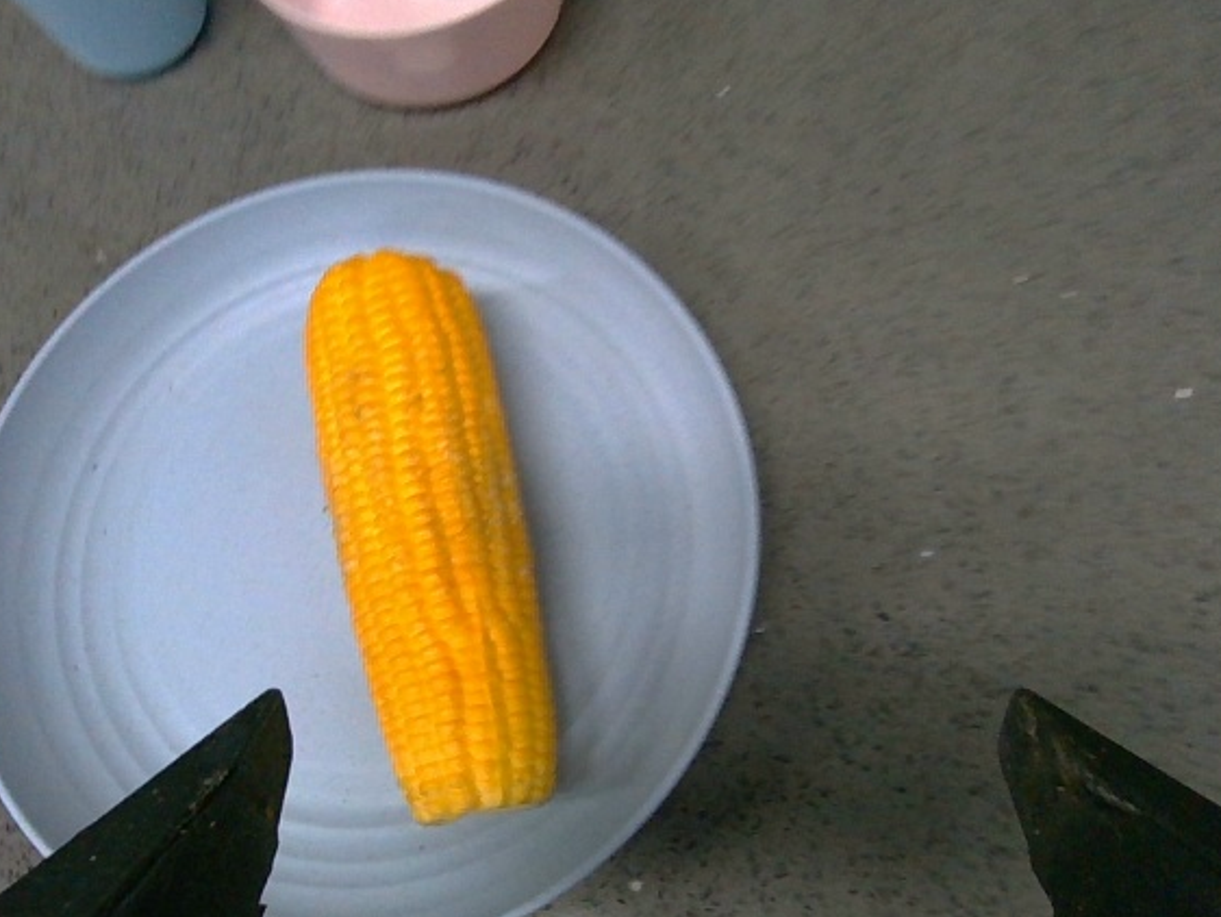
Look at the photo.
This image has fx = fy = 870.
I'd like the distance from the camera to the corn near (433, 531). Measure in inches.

8.1 in

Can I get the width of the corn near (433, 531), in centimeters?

4.7 cm

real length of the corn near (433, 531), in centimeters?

14.6 cm

